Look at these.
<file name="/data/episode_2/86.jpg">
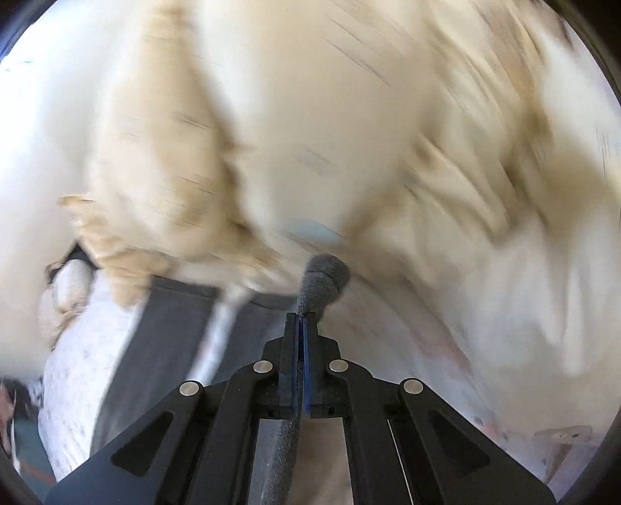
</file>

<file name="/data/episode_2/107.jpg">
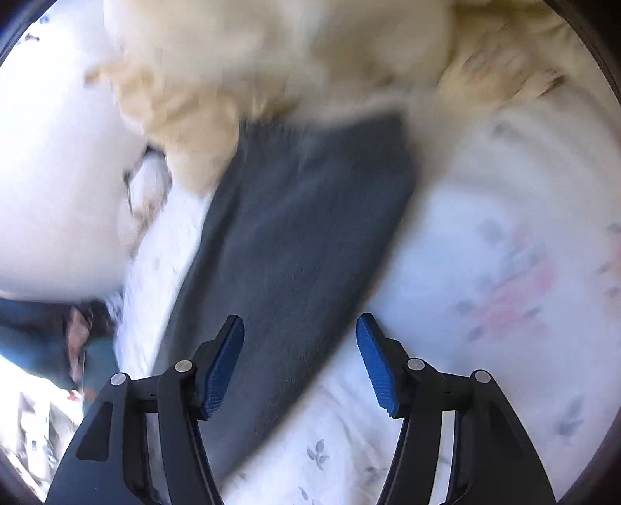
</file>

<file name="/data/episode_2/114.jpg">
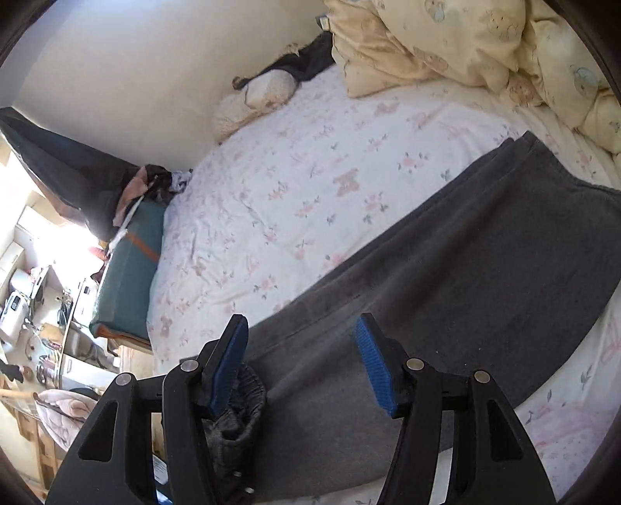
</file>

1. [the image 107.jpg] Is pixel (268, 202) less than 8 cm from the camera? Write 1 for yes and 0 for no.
0
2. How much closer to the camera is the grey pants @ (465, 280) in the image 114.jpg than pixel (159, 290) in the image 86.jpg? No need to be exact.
24 cm
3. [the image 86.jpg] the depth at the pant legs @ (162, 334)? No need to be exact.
35 cm
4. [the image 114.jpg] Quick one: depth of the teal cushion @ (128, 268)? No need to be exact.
70 cm
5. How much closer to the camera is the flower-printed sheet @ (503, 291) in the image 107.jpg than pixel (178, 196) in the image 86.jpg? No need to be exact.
15 cm
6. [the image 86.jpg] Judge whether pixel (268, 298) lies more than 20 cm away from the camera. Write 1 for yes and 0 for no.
1
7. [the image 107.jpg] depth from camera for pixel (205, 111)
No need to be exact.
21 cm
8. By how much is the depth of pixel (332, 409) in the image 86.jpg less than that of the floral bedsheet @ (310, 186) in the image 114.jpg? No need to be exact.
39 cm
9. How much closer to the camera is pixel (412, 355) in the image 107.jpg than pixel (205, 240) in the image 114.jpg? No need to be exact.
57 cm
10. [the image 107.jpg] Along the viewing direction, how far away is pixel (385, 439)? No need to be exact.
8 cm
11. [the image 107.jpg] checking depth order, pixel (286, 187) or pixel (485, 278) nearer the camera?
Pixel (485, 278)
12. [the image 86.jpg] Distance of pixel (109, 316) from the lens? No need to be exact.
50 cm
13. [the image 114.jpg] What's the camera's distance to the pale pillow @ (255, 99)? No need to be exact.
91 cm
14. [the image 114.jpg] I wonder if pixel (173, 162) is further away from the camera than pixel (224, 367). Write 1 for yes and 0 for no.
1
